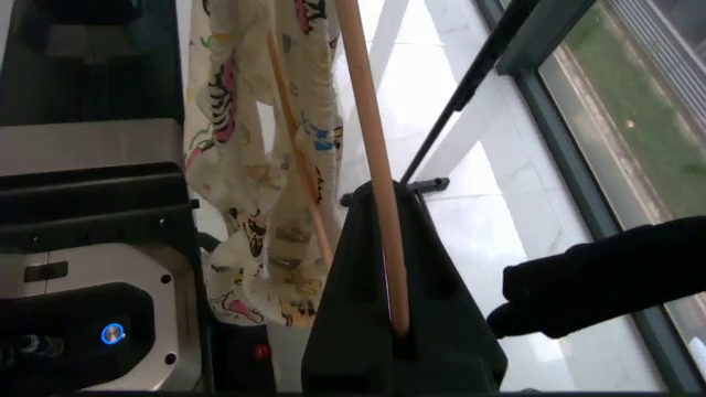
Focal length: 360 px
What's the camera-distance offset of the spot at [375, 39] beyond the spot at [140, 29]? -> About 1.22 m further away.
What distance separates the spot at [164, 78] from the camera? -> Somewhere near 0.37 m.
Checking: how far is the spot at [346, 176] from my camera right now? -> Approximately 1.28 m.
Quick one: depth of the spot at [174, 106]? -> 0.36 m.
